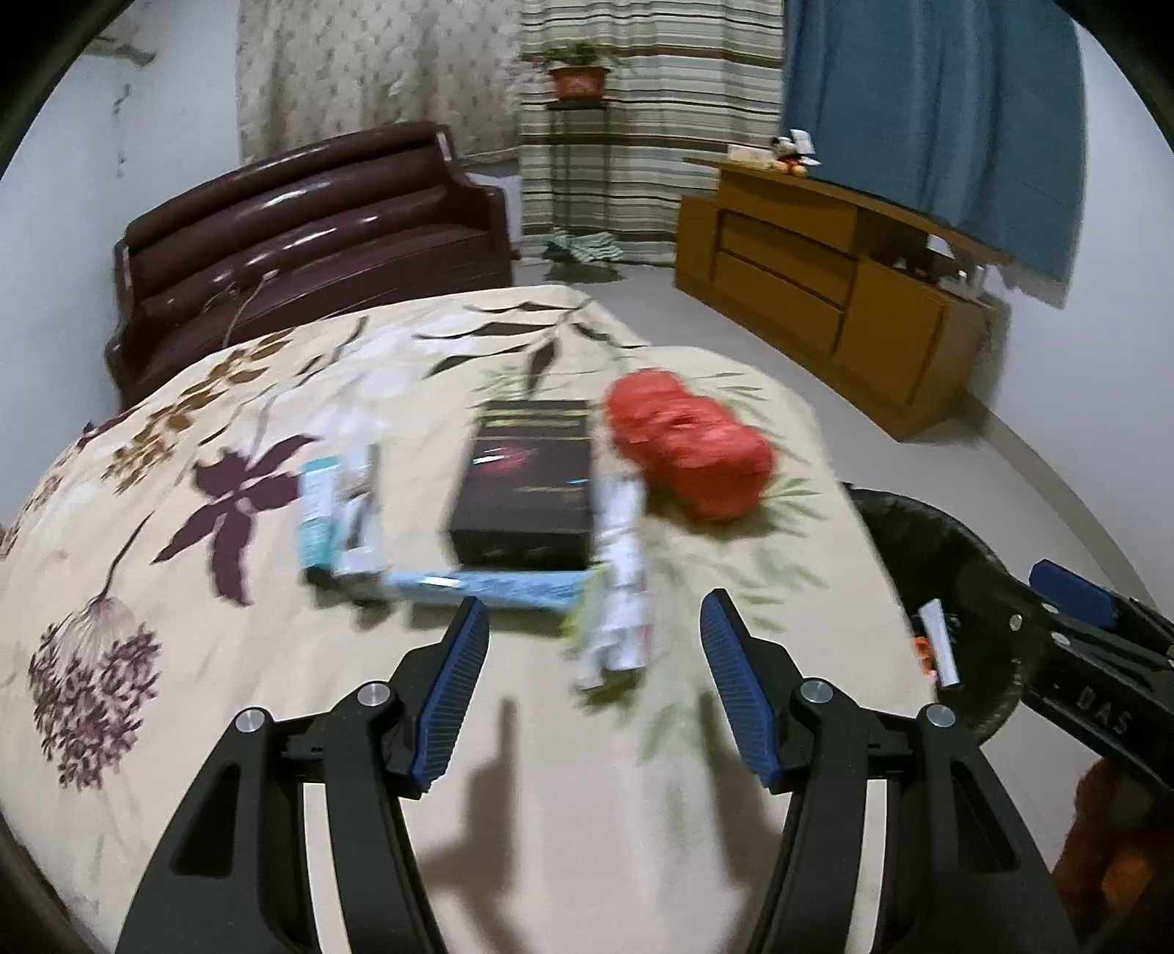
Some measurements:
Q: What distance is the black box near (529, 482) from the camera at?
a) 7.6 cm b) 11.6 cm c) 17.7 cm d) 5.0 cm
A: c) 17.7 cm
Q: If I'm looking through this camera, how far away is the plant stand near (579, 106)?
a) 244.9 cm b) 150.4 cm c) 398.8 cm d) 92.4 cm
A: b) 150.4 cm
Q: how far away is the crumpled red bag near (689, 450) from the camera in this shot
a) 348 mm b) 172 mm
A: b) 172 mm
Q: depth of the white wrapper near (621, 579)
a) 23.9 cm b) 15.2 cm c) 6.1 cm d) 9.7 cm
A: b) 15.2 cm
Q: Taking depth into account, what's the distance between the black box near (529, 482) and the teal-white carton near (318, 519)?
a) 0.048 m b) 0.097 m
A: b) 0.097 m
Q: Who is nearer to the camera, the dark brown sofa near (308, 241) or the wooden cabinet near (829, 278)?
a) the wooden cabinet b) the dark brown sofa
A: a) the wooden cabinet
